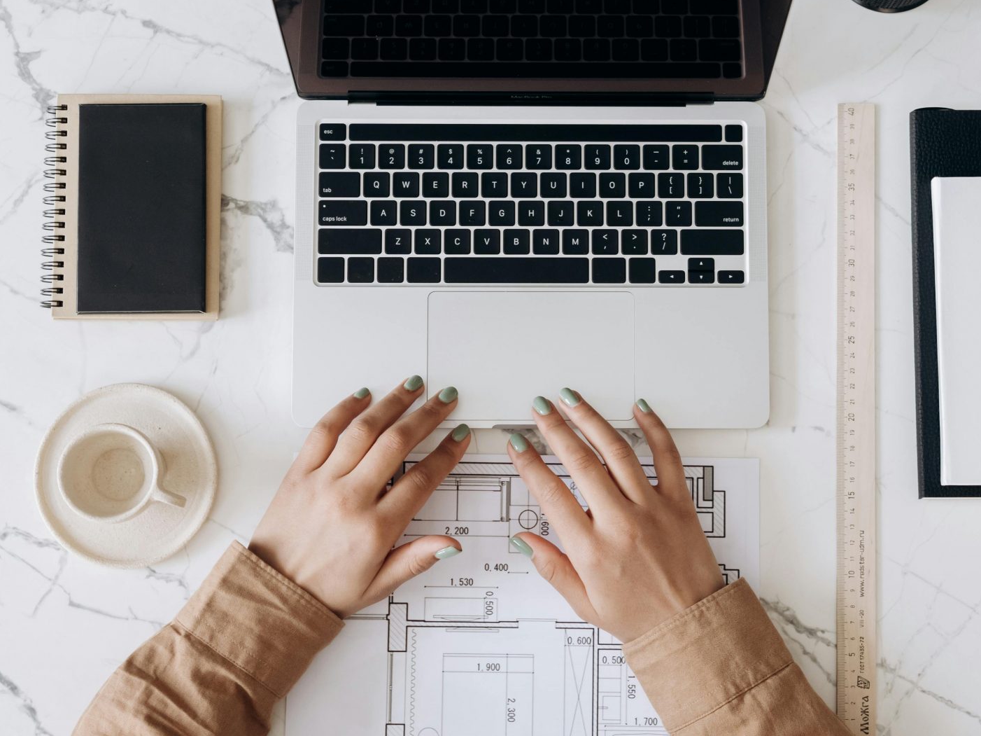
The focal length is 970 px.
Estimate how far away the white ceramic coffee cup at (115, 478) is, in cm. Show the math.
Edge pixels: (64, 498), (185, 499)
Physical size ≈ 11.2 cm
Size in pixels = sqrt((185 - 64)^2 + (499 - 498)^2) = 121 px
Depth = focal length * physical size / size in pixels = 970 * 11.2 / 121 = 89.8 cm
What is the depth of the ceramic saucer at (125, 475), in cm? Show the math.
Edge pixels: (125, 383), (125, 568)
Physical size ≈ 17.4 cm
Size in pixels = 568 - 383 = 185 px
Depth = focal length * physical size / size in pixels = 970 * 17.4 / 185 = 91.2 cm
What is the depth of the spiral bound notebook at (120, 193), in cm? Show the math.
Edge pixels: (132, 94), (132, 319)
Physical size ≈ 21.5 cm
Size in pixels = 319 - 94 = 225 px
Depth = focal length * physical size / size in pixels = 970 * 21.5 / 225 = 92.7 cm
